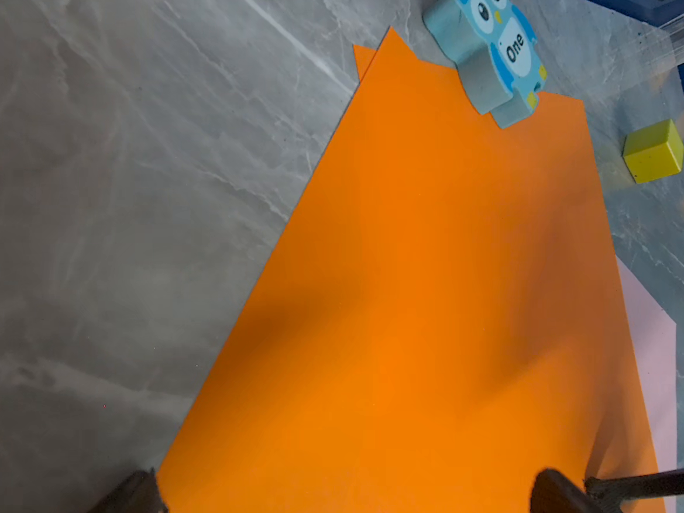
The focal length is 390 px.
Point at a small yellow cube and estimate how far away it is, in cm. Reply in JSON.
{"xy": [654, 145], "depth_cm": 29.8}
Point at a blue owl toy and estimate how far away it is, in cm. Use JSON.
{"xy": [483, 33], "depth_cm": 18.3}
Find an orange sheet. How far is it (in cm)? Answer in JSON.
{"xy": [424, 367], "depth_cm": 15.8}
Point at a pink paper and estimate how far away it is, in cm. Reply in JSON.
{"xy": [650, 323], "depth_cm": 30.4}
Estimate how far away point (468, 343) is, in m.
0.176
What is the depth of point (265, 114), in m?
0.130
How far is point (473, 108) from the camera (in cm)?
20.2
